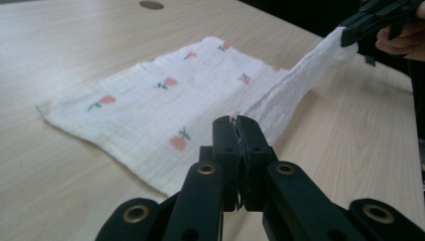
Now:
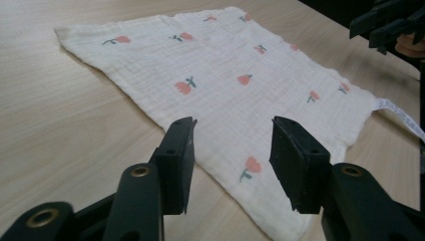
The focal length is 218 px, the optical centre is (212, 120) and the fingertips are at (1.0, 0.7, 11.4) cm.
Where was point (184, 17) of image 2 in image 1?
[165, 59]
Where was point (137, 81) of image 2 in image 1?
[131, 146]
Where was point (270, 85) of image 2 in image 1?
[262, 119]
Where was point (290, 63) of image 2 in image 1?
[276, 87]
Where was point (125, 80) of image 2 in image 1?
[118, 148]
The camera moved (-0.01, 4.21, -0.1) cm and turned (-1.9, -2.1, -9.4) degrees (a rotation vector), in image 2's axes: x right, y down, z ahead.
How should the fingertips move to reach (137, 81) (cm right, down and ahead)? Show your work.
Match in image 1: (131, 146)
Lens distortion: small
Corrected for the turn = (131, 146) rotated by (1.9, 2.1, 9.4) degrees = (138, 126)
Disparity in y = 126 − 81 = 45 px
Pixels from centre = 126 − 120 = 6 px
Depth = (focal length × move down − pixels from centre × move ahead) ÷ disparity = (218 × 4.21 − 6 × (-0.1)) ÷ 45 = (917.78 − (-0.6)) ÷ 45 = 918.38 ÷ 45 = 20.4 cm
Right of the camera = (x − centre x) × depth ÷ focal length = (137 − 212) × 20.4 ÷ 218 = -7.0 cm
Down from the camera = (y − centre y) × depth ÷ focal length = (81 − 120) × 20.4 ÷ 218 = -3.6 cm
Offset = (right, down, depth) − fingertips = (-7.0, -3.6, 20.4) − (1.0, 0.7, 11.4) = (-8.0, -4.3, 9.0) cm
Would closing now pinch that exact spot? no
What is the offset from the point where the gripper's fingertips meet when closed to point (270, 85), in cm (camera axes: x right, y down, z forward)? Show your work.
Match in image 1: (262, 119)
Lens distortion: small
Corrected for the turn = (262, 119) rotated by (1.9, 2.1, 9.4) degrees = (271, 121)
Disparity in y = 121 − 85 = 36 px
Pixels from centre = 121 − 120 = 1 px
Depth = (focal length × move down − pixels from centre × move ahead) ÷ disparity = (218 × 4.21 − 1 × (-0.1)) ÷ 36 = (917.78 − (-0.1)) ÷ 36 = 917.88 ÷ 36 = 25.5 cm
Right of the camera = (x − centre x) × depth ÷ focal length = (270 − 212) × 25.5 ÷ 218 = 6.8 cm
Down from the camera = (y − centre y) × depth ÷ focal length = (85 − 120) × 25.5 ÷ 218 = -4.1 cm
Offset = (right, down, depth) − fingertips = (6.8, -4.1, 25.5) − (1.0, 0.7, 11.4) = (5.8, -4.8, 14.1) cm
Would closing now pinch that exact spot? no
